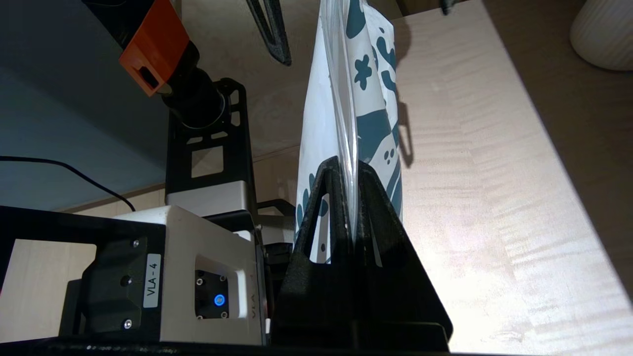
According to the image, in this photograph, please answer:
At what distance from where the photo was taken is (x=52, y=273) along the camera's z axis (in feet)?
4.187

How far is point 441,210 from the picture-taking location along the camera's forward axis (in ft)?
1.027

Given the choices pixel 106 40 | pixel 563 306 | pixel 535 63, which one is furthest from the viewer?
pixel 106 40

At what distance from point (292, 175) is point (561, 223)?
966 millimetres

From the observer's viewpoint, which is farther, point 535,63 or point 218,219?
point 218,219

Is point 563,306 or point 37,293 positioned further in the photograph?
point 37,293

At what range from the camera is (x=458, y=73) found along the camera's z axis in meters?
0.367

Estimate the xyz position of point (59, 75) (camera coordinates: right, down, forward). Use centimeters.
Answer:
(-62.7, -25.1, 76.4)

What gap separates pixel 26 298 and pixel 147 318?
5.014ft

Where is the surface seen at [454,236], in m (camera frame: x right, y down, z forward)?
(0.128, 0.054, 0.302)

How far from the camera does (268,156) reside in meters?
1.249

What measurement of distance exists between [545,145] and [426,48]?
0.575 ft

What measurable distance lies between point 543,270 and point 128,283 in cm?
34.1

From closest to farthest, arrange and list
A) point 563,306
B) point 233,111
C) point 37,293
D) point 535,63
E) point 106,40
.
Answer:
1. point 563,306
2. point 535,63
3. point 233,111
4. point 106,40
5. point 37,293

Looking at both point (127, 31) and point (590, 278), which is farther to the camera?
point (127, 31)

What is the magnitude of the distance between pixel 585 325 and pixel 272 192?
3.303ft

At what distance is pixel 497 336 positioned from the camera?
265 mm

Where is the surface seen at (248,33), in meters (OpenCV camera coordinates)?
(-0.341, -0.701, 1.533)

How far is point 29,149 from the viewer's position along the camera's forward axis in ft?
3.054

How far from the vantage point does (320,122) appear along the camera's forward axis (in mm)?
132

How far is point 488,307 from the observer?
0.274m

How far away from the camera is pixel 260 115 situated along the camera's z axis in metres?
1.333

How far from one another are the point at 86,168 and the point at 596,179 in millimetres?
1309
